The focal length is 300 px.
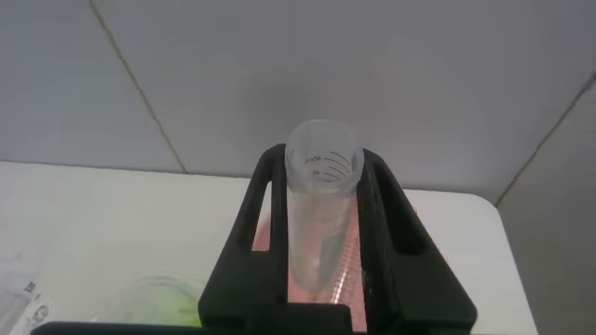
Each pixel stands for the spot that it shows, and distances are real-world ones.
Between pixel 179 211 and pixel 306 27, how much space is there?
259 mm

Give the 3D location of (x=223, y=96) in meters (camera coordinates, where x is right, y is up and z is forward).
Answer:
(-0.071, 0.074, 0.298)

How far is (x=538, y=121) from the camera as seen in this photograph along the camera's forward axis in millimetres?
269

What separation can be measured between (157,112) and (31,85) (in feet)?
0.456

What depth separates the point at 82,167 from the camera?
430 mm

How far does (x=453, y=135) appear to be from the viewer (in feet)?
0.968

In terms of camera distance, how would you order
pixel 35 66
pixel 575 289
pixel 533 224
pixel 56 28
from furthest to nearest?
pixel 575 289 → pixel 533 224 → pixel 35 66 → pixel 56 28

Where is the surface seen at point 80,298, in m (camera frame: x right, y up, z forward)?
(-0.221, -0.131, 0.307)

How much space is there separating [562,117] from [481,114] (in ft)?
0.218

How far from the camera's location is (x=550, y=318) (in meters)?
0.489

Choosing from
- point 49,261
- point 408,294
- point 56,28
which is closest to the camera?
point 408,294

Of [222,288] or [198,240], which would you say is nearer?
[222,288]

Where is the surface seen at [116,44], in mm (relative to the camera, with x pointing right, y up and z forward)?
(-161, 114, 269)

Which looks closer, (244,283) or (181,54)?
(244,283)

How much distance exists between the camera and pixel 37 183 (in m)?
0.417

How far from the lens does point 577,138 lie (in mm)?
276

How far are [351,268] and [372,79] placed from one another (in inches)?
6.68

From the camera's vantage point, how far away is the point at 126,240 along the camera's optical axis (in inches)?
13.70

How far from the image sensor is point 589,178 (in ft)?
1.014

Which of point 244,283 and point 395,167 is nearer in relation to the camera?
point 244,283

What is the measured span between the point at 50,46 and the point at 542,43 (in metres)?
0.417

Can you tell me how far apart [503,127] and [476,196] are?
0.099 m

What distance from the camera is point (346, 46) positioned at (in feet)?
0.791
